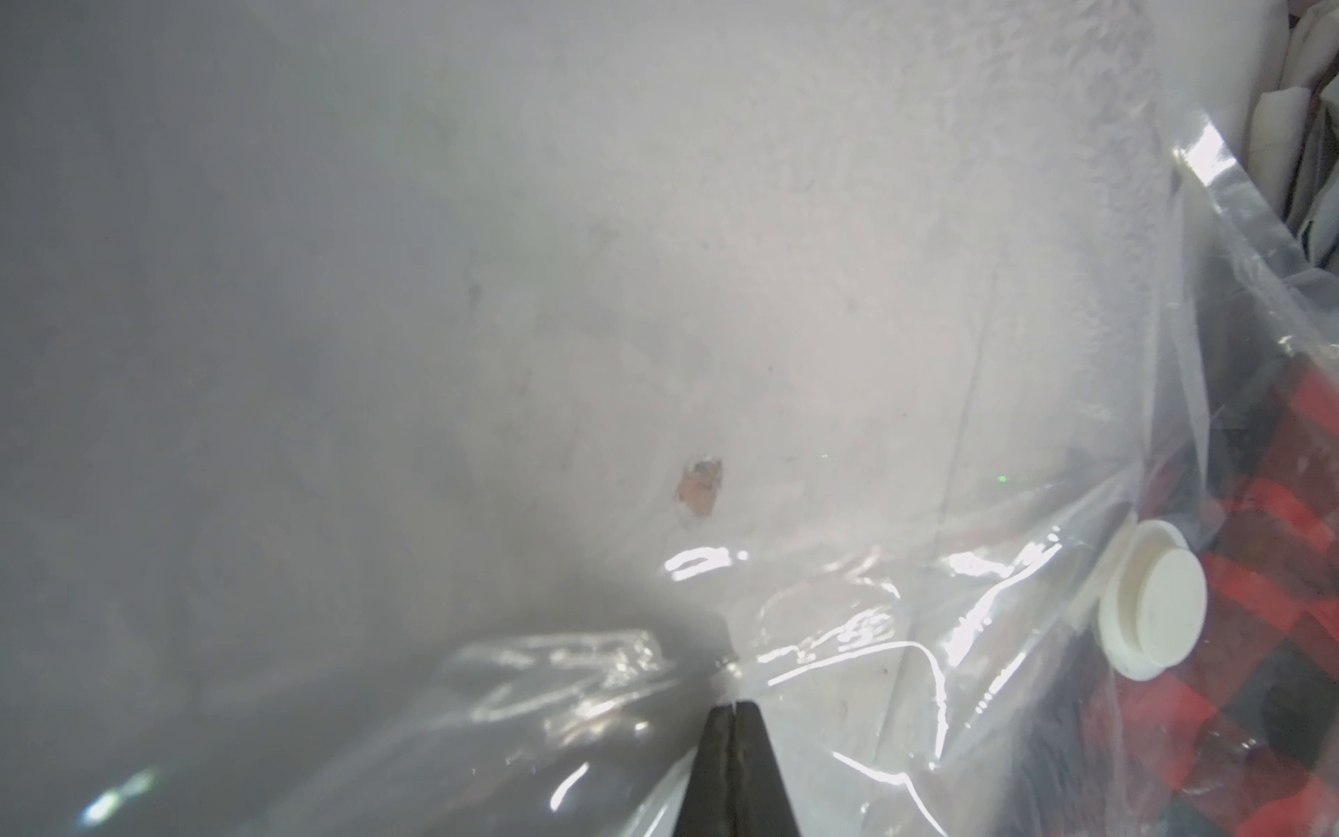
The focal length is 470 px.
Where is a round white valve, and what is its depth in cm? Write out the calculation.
Location: (1151, 598)
Edge pixels: (1123, 675), (1183, 535)
Span in the image = √((1183 - 1123)² + (675 - 535)²) = 152 px
True span ≈ 5.5 cm
Distance from the camera = focal length · true span / span in the image = 470 · 5.5 / 152 = 17.0 cm
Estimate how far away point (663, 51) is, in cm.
7.2
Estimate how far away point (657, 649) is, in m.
0.090
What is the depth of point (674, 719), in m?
0.092
